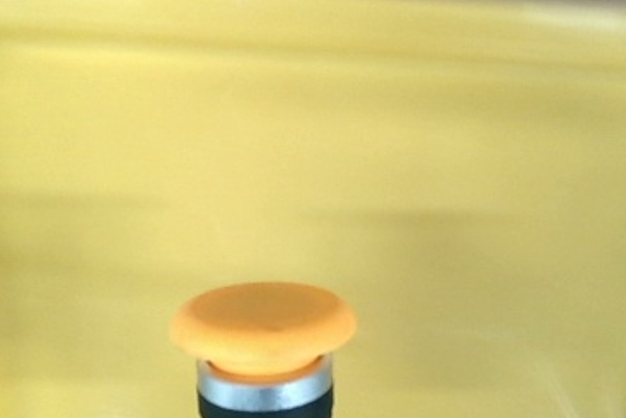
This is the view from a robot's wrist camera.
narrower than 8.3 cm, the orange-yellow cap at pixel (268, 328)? Yes
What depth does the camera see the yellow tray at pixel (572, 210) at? About 25.3 cm
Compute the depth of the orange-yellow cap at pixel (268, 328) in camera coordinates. About 13.6 cm
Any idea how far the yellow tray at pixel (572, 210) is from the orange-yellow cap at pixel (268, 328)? About 16.2 cm
